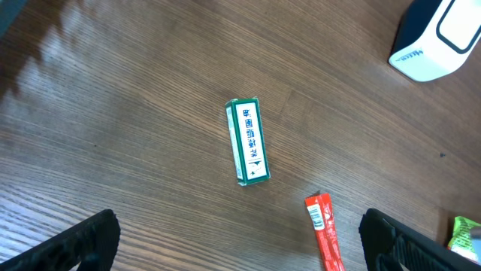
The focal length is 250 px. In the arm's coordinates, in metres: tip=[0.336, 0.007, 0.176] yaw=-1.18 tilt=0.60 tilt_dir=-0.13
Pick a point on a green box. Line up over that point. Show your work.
Green box: pixel (248, 141)
Spot straight below the gripper: (185, 174)
Gap right in the picture: about 0.064 m
Gap up in the picture: about 0.038 m
Picture right, in the arm's axes = (cos(yaw), sin(yaw)) = (cos(-1.18), sin(-1.18)) = (0.381, -0.925)
Picture up, in the arm's axes = (-sin(yaw), cos(yaw)) = (0.925, 0.381)
Move = gap right * picture right + gap up * picture up = 0.064 * (0.381, -0.925) + 0.038 * (0.925, 0.381) = (0.060, -0.045) m
Target = tip + move = (0.336, 0.007) + (0.060, -0.045) = (0.396, -0.038) m
Length of the move = sqrt(0.060^2 + (-0.045)^2) = 0.075 m
Lined up already (within 0.02 m)? 0.075 >= 0.02, so no
